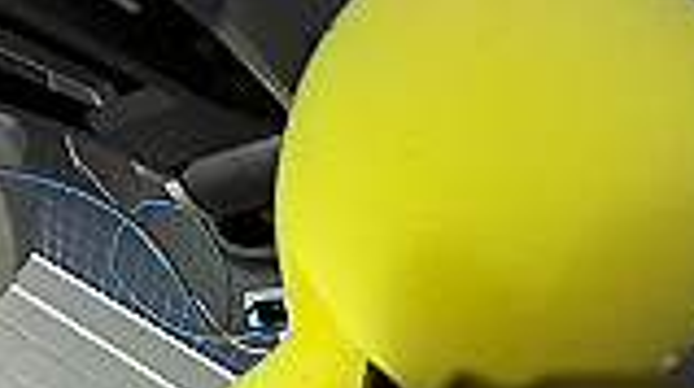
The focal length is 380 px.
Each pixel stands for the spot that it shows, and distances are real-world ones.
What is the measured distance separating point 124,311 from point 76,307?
119 millimetres

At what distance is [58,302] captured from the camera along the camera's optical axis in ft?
3.25

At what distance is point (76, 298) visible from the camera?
101.7cm

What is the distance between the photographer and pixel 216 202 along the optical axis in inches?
13.23

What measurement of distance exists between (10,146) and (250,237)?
360mm

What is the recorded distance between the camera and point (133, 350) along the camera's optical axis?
3.065 feet

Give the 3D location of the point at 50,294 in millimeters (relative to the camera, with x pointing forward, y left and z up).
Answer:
(1005, 798, -270)

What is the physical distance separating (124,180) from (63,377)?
2.217ft

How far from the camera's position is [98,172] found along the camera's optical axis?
487 mm

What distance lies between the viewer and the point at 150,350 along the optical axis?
944mm

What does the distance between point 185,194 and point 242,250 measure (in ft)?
0.32

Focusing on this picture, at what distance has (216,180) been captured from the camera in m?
0.32

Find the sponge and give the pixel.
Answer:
(499,180)

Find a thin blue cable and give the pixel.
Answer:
(146, 237)

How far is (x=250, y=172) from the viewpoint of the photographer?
308 millimetres

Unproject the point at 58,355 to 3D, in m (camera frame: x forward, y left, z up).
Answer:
(0.880, 0.680, -0.381)
